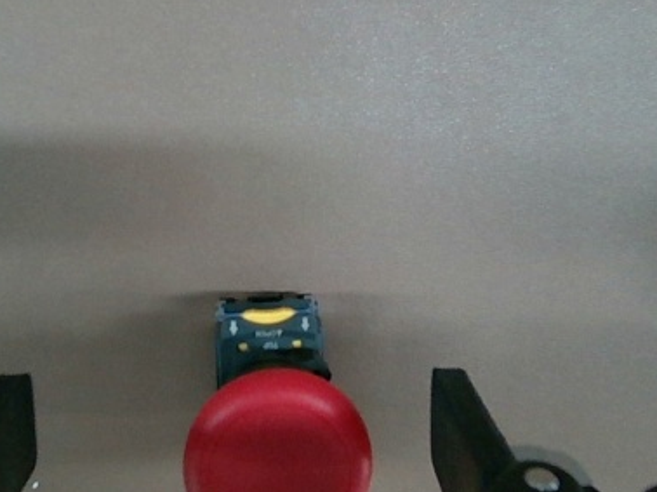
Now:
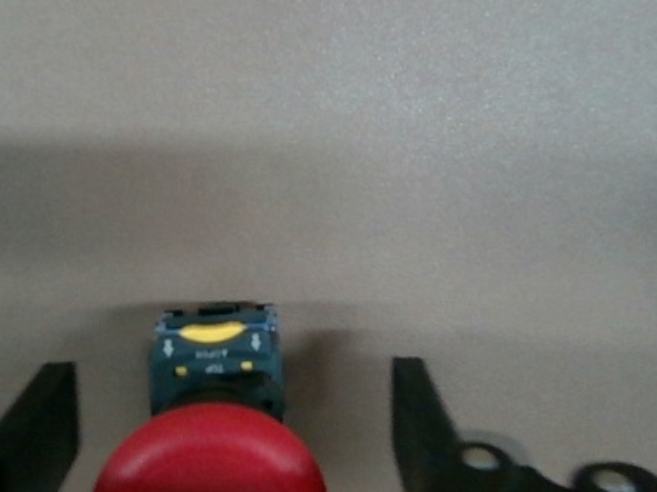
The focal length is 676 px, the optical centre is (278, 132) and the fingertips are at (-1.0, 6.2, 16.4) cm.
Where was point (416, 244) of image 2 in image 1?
[434, 245]
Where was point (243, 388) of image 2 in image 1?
[297, 360]
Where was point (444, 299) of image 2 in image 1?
[457, 293]
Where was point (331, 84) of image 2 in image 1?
[364, 106]
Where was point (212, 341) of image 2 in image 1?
[269, 323]
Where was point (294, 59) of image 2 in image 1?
[333, 85]
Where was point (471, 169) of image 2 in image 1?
[483, 181]
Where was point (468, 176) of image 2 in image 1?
[480, 187]
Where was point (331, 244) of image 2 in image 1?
[361, 243]
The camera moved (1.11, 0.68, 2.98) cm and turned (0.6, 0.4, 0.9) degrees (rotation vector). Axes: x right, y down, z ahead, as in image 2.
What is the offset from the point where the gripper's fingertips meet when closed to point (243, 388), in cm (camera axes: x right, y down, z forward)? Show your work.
In image 1: (297, 360)
Lens distortion: small
Corrected for the turn = (297, 360) rotated by (-0.6, -0.4, -0.9) degrees = (296, 368)
Shift in x = 296 - 243 = 53 px
Pixels from centre = 296 - 278 = 18 px
Depth = (focal length · move right - pixels from centre · move ahead) / shift = (676 · 1.11 - 18 · 2.98) / 53 = (750.36 - 53.64) / 53 = 696.72 / 53 = 13.1 cm
Right of the camera = (x - centre x) · depth / focal length = (243 - 278) · 13.1 / 676 = -0.7 cm
Down from the camera = (y - centre y) · depth / focal length = (388 - 132) · 13.1 / 676 = 5.0 cm
From the fingertips = (right, down, depth) - fingertips = (-0.7, 5.0, 13.1) - (-1.0, 6.2, 16.4) = (0.3, -1.2, -3.3) cm
Between the fingers? maybe
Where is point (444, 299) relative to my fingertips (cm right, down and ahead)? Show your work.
In image 1: (457, 293)
Lens distortion: small, but there's too little parallax to triangulate reliably
Estimated depth ≈ 18.4 cm
Right of the camera = (x - centre x) · depth / focal length = (444 - 278) · 18.4 / 676 = 4.5 cm
Down from the camera = (y - centre y) · depth / focal length = (299 - 132) · 18.4 / 676 = 4.5 cm
From the fingertips = (right, down, depth) - fingertips = (4.5, 4.5, 18.4) - (-1.0, 6.2, 16.4) = (5.5, -1.7, 2.0) cm
Between the fingers? no
